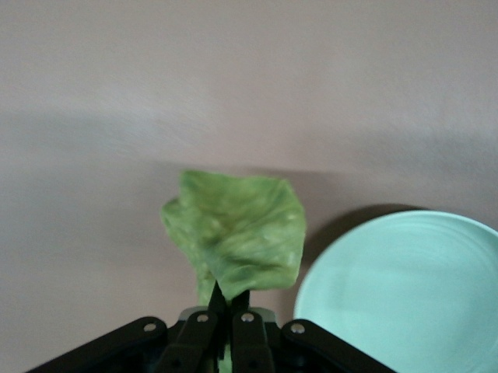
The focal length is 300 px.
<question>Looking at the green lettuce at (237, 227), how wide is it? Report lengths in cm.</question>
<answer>That'd be about 8.6 centimeters.</answer>
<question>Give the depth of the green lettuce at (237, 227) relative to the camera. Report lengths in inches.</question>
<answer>It's 6.9 inches away.</answer>
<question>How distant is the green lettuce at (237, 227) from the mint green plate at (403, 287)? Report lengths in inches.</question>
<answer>Just about 6.7 inches.</answer>
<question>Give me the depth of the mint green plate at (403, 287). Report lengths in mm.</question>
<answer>The depth is 255 millimeters.</answer>
